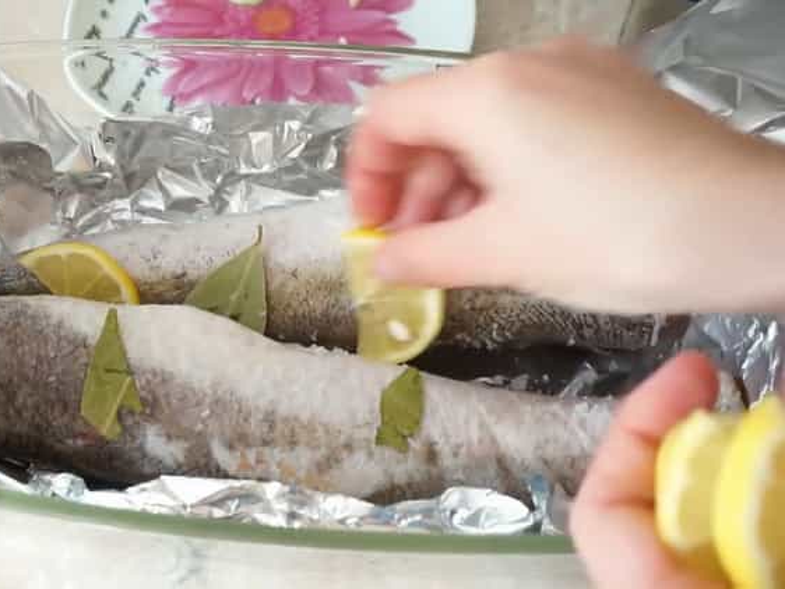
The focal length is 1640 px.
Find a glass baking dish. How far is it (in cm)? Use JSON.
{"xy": [147, 95], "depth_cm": 78.0}
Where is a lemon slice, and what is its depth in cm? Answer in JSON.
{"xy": [692, 489], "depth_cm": 48.9}
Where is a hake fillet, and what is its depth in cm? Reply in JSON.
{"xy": [219, 406], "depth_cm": 69.5}
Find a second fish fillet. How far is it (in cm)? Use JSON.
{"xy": [316, 284], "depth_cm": 74.3}
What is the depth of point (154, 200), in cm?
79.1
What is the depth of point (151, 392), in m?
0.70
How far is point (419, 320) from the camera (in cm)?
72.4
